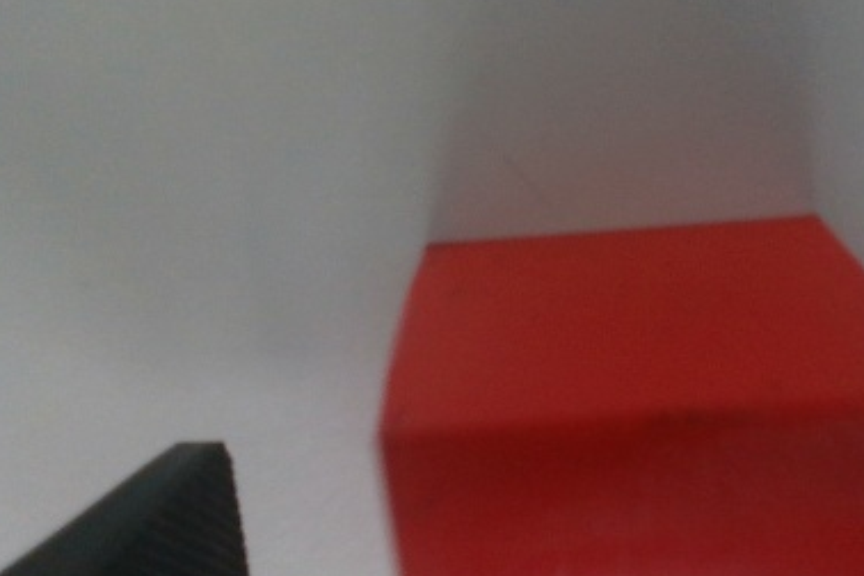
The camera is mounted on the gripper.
[request] For the hand to aim right at the cube seen at 668,433, up or down according to its camera? Return JSON.
[reply] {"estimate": "up"}
